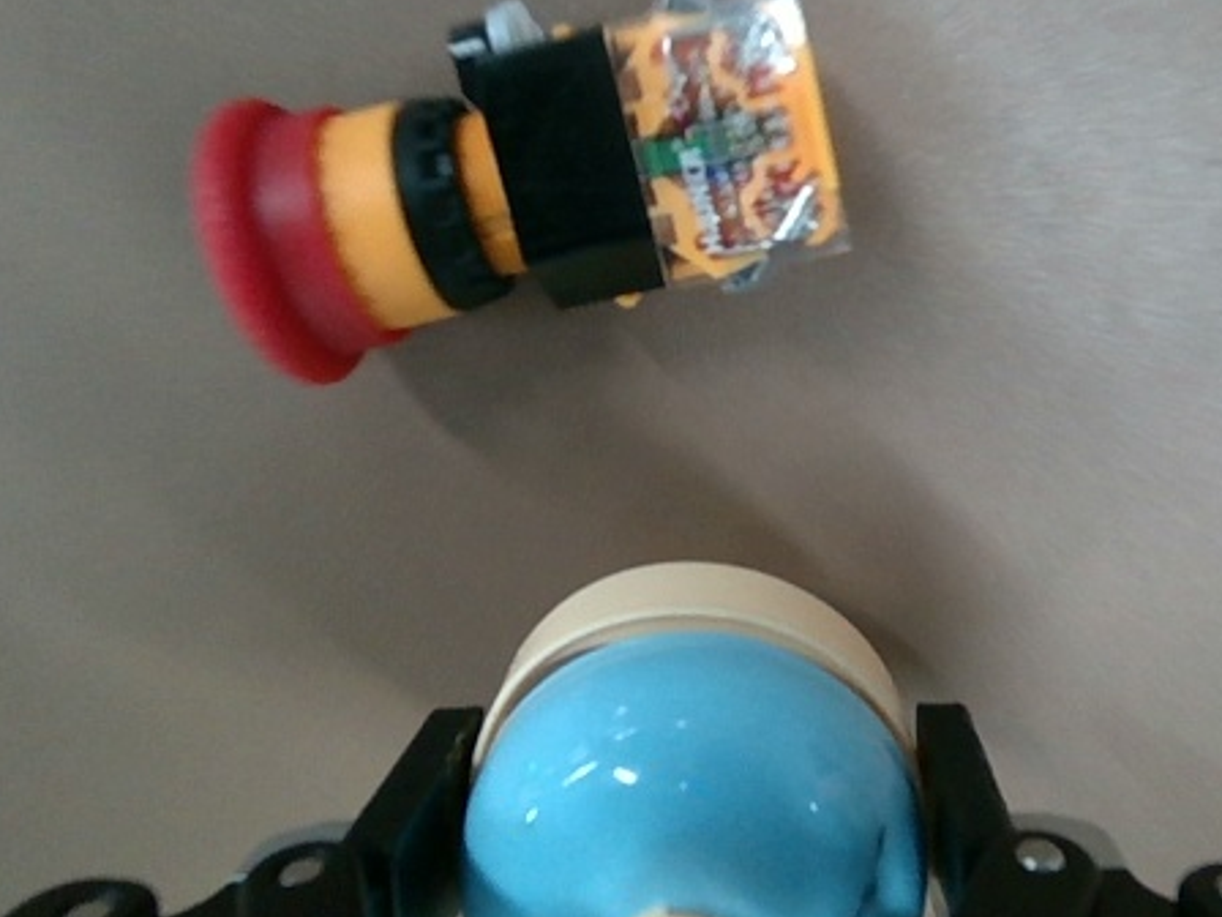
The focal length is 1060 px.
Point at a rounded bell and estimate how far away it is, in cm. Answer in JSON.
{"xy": [694, 822], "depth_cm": 11.3}
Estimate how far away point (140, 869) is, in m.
0.189
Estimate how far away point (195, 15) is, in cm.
15.3
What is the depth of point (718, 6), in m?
0.124
